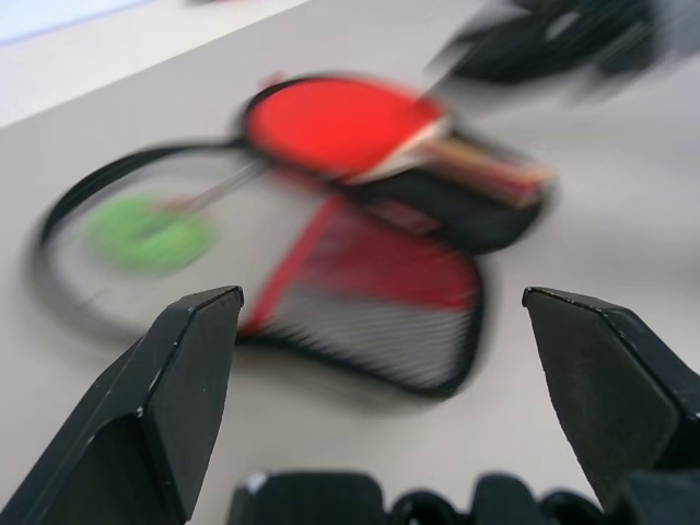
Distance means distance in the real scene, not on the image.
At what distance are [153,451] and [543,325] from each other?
0.08 meters

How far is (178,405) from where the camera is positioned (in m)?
0.07

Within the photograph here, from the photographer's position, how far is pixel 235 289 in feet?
0.34

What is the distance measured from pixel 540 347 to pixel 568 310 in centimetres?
1.5

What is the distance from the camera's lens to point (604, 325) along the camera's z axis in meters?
0.07

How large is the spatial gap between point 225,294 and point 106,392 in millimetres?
37

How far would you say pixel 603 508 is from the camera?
0.07 meters

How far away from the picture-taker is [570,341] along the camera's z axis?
0.280ft

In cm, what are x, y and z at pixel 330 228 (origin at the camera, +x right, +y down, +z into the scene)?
(-1.2, -2.4, 28.2)

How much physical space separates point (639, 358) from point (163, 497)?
0.08 metres

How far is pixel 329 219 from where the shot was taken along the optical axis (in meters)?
0.29

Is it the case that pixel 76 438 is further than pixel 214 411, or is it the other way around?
pixel 214 411

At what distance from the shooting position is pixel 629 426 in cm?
6.7

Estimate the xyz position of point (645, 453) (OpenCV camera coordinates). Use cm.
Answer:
(4.5, 2.9, 6.4)

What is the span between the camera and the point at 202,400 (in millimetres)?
75

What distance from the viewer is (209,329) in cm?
8.1

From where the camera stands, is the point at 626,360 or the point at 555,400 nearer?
the point at 626,360

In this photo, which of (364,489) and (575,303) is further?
(575,303)

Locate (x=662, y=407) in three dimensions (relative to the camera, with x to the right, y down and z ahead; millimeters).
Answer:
(45, 21, 61)
